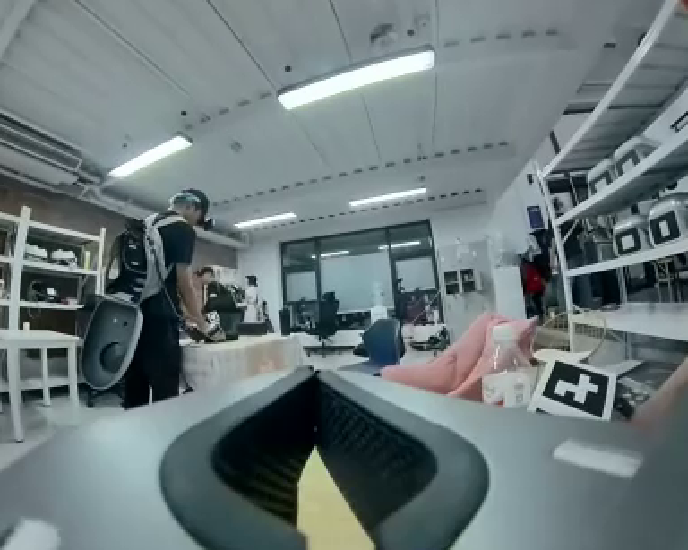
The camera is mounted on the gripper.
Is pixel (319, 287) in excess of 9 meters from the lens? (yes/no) No.
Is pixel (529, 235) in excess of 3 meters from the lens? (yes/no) Yes.
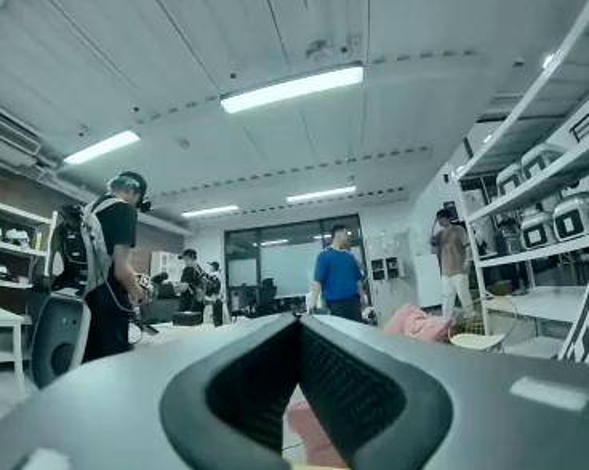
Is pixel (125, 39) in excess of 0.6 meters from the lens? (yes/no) Yes.
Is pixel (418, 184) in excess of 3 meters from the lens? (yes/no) Yes.
